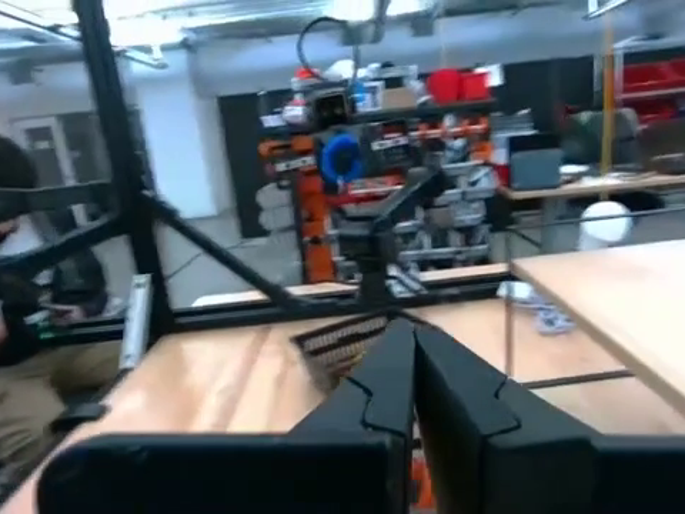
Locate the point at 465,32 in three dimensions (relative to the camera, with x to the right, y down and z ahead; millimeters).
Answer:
(1031, -1873, 3798)

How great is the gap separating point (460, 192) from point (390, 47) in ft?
7.49

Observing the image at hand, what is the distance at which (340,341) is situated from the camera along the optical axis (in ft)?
1.95

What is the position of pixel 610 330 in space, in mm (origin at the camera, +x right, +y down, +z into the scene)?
(170, 47, 285)

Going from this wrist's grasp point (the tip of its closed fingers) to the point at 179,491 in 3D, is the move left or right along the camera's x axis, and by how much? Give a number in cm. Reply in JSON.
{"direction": "left", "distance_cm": 2.9}

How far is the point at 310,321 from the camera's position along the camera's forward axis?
2.445ft

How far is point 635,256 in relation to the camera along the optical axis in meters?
0.41

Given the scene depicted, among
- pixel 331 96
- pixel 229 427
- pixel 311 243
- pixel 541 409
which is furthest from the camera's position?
pixel 311 243

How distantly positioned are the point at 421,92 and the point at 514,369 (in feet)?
6.20

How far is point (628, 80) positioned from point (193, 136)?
3.49 m

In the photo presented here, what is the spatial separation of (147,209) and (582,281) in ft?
2.04

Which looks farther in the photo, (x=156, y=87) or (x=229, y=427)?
(x=156, y=87)

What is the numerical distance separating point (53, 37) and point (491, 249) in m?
3.76

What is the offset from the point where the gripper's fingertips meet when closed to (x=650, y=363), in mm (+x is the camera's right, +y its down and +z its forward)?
(152, 39, 134)

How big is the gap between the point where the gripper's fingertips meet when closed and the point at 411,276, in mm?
693

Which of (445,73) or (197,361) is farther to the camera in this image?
(445,73)

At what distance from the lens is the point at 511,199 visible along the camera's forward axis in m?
2.16

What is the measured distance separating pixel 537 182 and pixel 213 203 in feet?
9.34

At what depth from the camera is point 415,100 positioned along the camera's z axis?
7.086ft

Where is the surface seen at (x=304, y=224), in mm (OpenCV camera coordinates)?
(-220, -189, 2747)

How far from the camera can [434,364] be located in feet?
0.27

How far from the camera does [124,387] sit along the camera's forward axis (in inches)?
24.07

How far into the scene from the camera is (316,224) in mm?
2735

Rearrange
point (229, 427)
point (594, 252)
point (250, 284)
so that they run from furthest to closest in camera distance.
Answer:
point (250, 284), point (229, 427), point (594, 252)

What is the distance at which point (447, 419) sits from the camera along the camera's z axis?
0.07 metres

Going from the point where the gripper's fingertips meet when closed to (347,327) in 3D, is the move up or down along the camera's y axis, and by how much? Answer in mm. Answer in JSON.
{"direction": "down", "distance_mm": 73}

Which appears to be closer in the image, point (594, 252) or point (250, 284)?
point (594, 252)
